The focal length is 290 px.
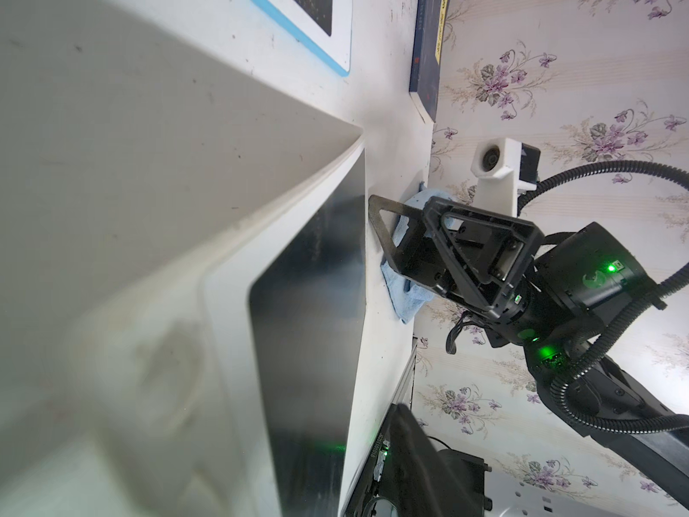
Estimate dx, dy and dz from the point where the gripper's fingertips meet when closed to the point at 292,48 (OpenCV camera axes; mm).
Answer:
(-23, -146, 45)

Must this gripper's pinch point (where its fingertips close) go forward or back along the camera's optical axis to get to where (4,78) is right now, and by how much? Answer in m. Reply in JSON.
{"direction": "back", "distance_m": 0.037}

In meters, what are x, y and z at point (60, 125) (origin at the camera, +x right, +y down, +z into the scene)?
(-0.069, -0.030, 0.067)

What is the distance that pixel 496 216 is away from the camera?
21.0cm

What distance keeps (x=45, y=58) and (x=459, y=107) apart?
0.67 m

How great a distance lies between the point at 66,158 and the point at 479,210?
0.734 feet

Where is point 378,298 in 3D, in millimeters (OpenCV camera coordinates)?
(41, 46, 360)

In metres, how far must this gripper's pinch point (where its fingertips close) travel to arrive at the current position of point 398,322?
0.41

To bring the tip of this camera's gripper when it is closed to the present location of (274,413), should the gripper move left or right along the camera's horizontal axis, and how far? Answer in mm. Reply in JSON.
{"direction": "left", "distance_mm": 39}

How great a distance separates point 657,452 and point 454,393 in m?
0.48

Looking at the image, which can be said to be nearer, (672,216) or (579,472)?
(672,216)

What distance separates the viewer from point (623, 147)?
1.704 ft

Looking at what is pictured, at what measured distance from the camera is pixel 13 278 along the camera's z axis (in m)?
0.07

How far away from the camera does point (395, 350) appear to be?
49.3 centimetres

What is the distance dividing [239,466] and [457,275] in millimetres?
193

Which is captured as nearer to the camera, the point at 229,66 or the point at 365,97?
the point at 229,66

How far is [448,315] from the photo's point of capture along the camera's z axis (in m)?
0.69

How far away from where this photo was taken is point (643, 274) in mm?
239

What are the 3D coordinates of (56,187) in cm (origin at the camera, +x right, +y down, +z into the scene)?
(-7.1, -1.6, 6.9)

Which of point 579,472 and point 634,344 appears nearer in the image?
point 634,344

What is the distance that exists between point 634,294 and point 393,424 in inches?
10.51

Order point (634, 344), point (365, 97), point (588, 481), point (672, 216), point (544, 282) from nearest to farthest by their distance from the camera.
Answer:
point (365, 97) → point (544, 282) → point (672, 216) → point (634, 344) → point (588, 481)

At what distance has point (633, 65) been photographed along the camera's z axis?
0.49 meters

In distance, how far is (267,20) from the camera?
122mm

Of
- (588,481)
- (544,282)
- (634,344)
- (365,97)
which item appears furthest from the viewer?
(588,481)

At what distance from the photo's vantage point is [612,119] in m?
0.52

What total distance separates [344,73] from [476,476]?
18.18 inches
